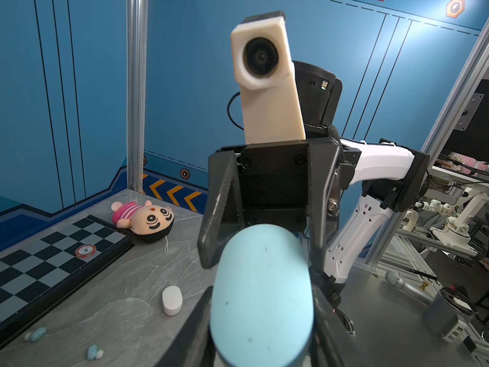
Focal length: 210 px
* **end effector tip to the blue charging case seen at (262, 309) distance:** 0.02 meters
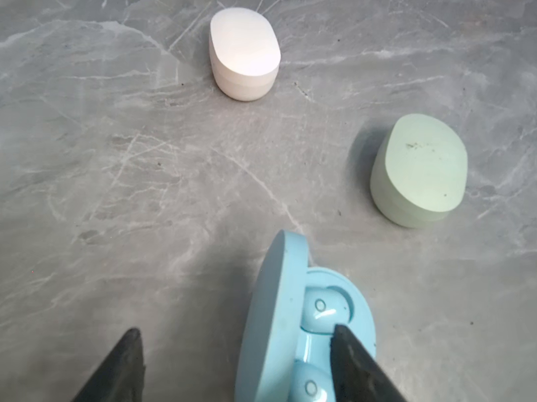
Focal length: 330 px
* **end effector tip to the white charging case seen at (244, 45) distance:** 0.15 meters
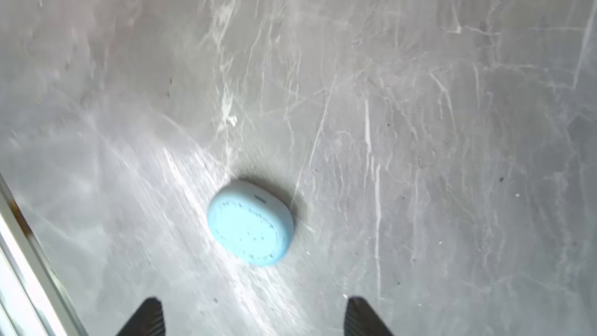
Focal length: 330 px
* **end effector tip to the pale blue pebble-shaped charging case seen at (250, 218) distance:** 0.12 meters
